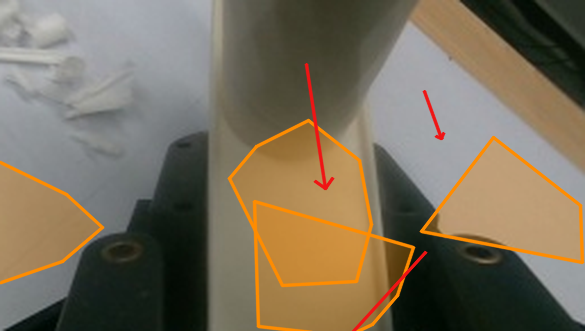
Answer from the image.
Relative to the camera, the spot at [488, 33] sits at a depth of 15 in.
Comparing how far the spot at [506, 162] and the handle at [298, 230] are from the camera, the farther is the spot at [506, 162].
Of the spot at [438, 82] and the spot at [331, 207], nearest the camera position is the spot at [331, 207].
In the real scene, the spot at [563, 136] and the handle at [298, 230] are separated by 13 in, point to point.
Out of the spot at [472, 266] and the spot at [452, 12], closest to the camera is the spot at [472, 266].
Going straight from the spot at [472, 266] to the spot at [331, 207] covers 1 in.
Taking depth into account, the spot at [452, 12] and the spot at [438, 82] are 4 in apart.
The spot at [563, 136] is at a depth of 14 in.
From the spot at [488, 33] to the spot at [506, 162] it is 5 in.
